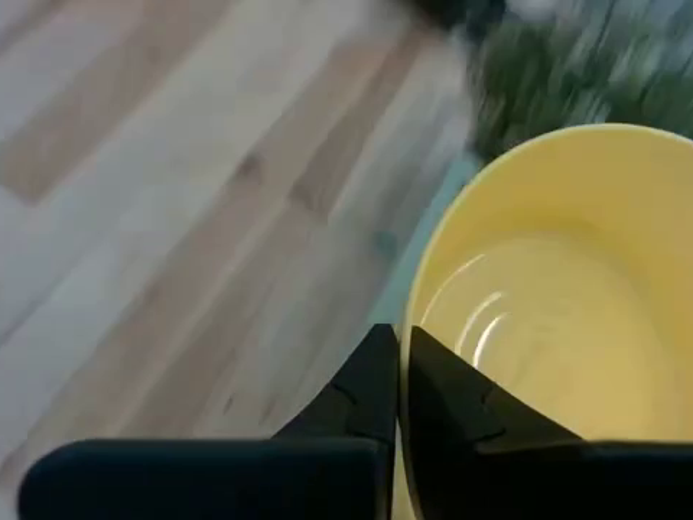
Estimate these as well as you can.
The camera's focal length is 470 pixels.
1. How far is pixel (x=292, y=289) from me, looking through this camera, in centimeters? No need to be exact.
Approximately 37 centimeters.
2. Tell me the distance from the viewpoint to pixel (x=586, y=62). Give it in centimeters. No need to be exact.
Approximately 28 centimeters.
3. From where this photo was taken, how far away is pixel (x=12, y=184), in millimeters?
Approximately 321 millimeters.
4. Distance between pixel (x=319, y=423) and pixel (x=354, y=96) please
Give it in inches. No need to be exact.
Approximately 17 inches.
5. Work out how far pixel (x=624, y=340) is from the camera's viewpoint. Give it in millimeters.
Approximately 166 millimeters.
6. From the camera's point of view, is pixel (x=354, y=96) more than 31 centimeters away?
Yes.
